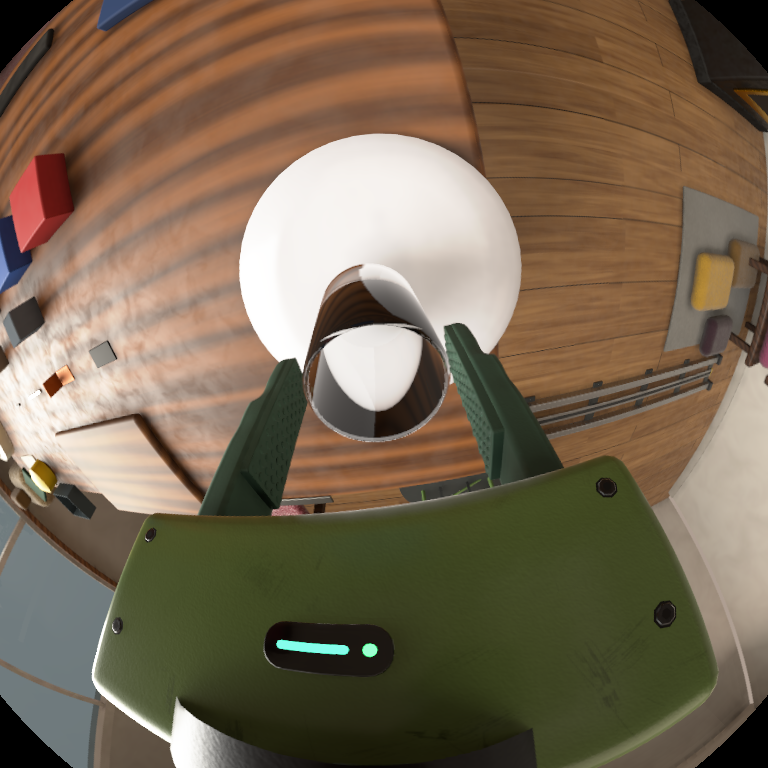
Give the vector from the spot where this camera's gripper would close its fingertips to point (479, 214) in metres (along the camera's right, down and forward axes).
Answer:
(0.083, -0.123, 0.061)

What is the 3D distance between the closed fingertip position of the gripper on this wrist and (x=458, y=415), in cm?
22.6

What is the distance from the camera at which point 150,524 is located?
5.1 cm

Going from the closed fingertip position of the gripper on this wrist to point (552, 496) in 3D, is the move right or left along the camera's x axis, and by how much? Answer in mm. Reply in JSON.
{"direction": "right", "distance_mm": 33}

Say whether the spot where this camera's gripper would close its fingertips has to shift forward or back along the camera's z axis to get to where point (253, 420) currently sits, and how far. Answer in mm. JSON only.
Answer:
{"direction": "back", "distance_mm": 46}

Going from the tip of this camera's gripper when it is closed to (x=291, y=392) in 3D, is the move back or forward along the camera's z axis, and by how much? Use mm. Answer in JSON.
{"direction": "back", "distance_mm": 20}

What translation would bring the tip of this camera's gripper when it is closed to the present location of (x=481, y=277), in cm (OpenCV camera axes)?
(8.9, -7.7, 9.0)

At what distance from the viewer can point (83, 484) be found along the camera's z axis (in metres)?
0.480

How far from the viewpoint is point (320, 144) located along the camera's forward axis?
18.4cm

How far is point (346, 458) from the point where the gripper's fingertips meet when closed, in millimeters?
265

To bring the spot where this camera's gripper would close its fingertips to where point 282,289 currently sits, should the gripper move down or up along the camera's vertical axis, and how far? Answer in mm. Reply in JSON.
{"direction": "up", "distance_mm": 67}

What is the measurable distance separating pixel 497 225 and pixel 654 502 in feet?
12.875

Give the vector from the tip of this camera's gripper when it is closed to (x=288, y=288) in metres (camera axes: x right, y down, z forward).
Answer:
(-0.076, -0.068, 0.092)

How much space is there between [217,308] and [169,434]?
0.235 metres

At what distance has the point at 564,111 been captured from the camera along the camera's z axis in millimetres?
591

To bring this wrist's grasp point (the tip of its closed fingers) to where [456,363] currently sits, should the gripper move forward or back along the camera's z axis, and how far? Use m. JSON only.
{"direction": "back", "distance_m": 0.033}

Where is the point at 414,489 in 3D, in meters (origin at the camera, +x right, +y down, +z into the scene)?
(0.130, 0.451, 1.216)

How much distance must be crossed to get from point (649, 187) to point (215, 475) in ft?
5.168

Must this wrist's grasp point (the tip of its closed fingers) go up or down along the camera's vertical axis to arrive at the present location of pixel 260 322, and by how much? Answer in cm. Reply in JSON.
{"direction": "up", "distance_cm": 4.3}

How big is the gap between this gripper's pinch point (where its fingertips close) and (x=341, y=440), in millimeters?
238
